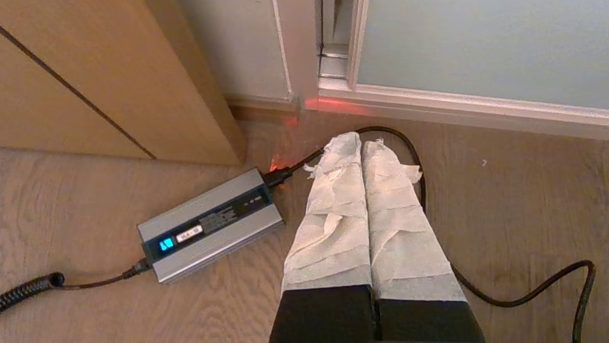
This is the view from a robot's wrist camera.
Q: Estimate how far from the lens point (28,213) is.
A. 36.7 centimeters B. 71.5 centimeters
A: B
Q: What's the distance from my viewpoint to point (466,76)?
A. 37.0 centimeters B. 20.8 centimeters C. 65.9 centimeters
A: C
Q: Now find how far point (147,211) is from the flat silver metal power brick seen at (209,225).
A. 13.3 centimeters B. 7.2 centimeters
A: A
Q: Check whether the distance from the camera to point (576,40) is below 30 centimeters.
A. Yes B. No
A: B
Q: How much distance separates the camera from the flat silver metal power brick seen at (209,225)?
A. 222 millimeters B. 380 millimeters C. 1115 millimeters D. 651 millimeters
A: D
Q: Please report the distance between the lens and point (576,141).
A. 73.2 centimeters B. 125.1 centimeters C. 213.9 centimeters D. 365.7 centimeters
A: A
